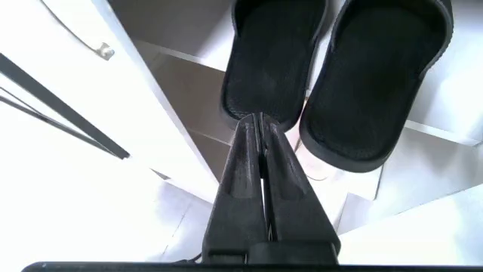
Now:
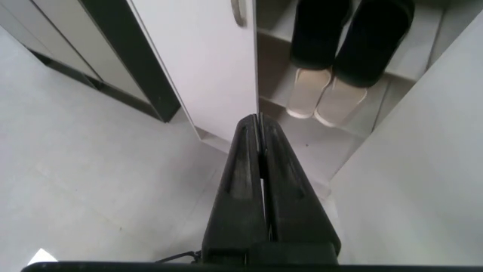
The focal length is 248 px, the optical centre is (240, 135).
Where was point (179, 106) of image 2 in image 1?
hidden
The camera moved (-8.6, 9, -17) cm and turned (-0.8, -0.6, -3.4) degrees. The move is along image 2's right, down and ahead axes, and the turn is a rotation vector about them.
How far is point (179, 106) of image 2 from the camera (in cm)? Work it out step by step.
Same point in image 1: hidden, so can't triangulate
Depth by eye: about 111.3 cm
